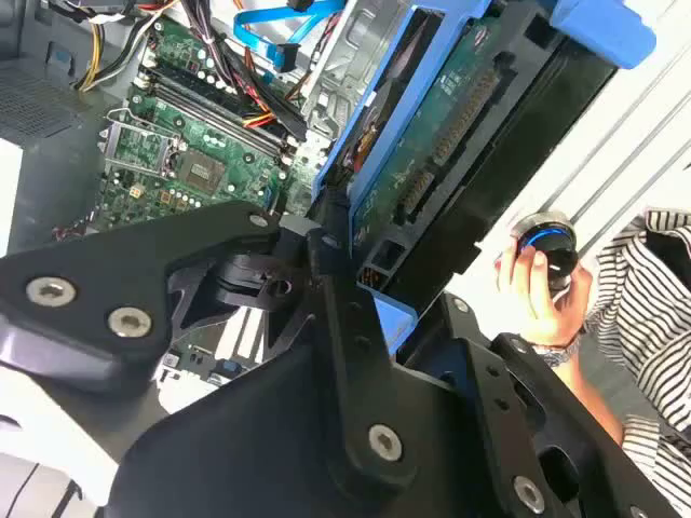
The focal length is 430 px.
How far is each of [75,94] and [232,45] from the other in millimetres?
151

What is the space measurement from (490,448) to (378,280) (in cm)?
6.1

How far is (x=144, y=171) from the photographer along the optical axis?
44.0cm

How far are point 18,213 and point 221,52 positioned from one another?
0.666 feet

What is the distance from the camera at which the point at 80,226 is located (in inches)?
18.12

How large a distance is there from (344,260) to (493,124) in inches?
1.94

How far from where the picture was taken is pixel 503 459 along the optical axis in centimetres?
7.0

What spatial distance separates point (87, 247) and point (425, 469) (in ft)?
0.22

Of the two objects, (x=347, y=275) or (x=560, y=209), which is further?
(x=560, y=209)

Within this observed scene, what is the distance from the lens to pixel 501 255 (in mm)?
511

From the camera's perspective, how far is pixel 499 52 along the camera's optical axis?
0.313ft

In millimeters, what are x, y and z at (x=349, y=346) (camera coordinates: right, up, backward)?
(1, -16, -77)

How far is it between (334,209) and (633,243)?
73.2cm

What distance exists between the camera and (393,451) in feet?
0.21

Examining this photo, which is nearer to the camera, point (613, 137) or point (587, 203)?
point (613, 137)

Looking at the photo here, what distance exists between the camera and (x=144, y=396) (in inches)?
2.61

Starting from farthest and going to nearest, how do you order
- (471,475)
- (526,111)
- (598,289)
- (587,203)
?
(598,289) → (587,203) → (526,111) → (471,475)

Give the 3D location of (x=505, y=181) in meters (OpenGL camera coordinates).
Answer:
(0.041, 0.019, -0.108)

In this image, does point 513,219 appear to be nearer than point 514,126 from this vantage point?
No

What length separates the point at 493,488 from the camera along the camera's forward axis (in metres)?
0.07

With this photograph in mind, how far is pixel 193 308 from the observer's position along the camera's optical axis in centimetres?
9.9

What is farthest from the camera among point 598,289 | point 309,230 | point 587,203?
point 598,289

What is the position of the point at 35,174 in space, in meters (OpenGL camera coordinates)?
(-0.238, 0.064, -0.327)
